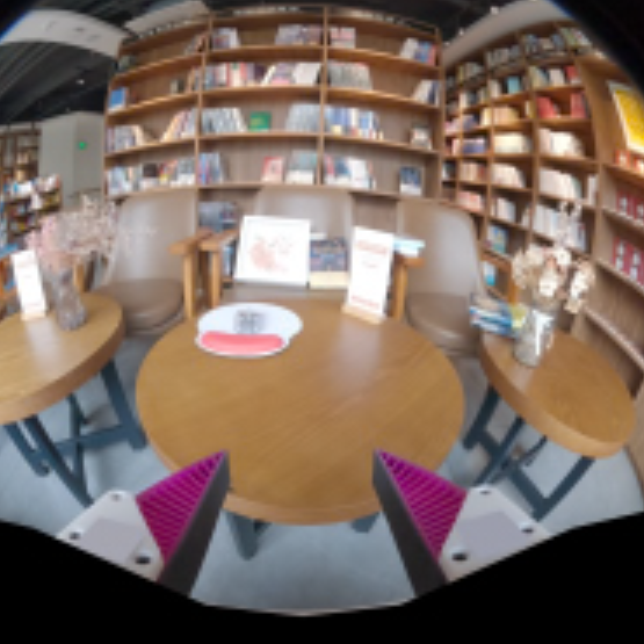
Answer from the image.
Operator: hey which is further back, point (384, 290) or point (374, 134)
A. point (384, 290) B. point (374, 134)
Robot: B. point (374, 134)
Operator: For point (102, 520) and point (168, 200), whose distance to the camera is larger?
A. point (168, 200) B. point (102, 520)
Robot: A. point (168, 200)
Operator: Checking: how far is point (301, 234) from my camera right now?
A. 1249 millimetres B. 3884 millimetres C. 2202 millimetres
Robot: A. 1249 millimetres
Operator: Depth of point (203, 234) minus depth of point (154, 429)?
A. 547 millimetres B. 768 millimetres
Robot: B. 768 millimetres
Operator: Can you estimate how far point (374, 134) is from point (168, 200)?
A. 2935 millimetres B. 2067 millimetres C. 1455 millimetres
Robot: C. 1455 millimetres
